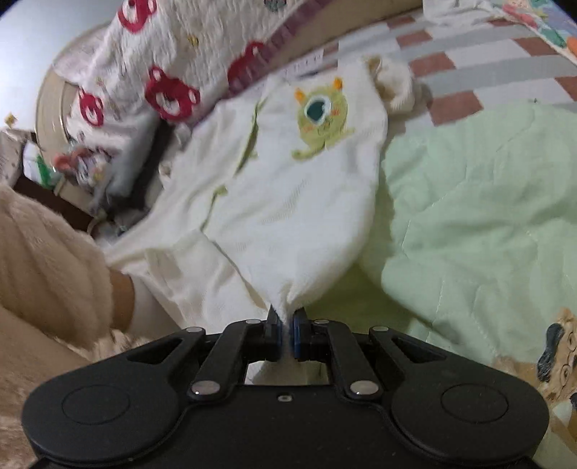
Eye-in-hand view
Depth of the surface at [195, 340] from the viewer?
8.0 cm
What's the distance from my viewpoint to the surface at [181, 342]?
7.9 cm
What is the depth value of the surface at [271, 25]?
53.6 cm
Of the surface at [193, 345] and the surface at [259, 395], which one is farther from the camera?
The surface at [193, 345]
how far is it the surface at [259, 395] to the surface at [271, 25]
79.5 cm
